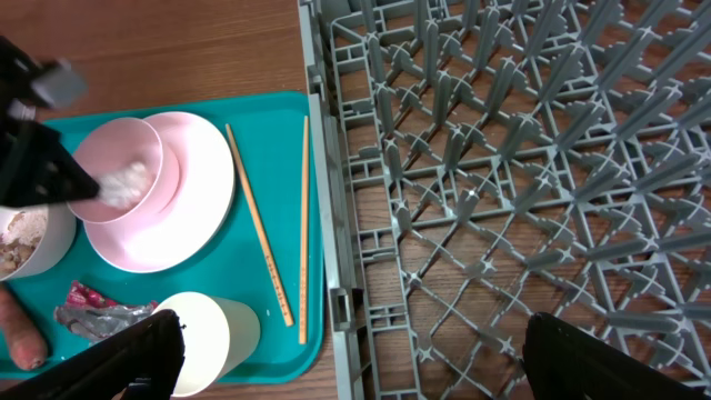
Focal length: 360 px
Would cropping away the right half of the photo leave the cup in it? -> yes
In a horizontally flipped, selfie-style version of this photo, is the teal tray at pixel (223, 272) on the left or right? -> right
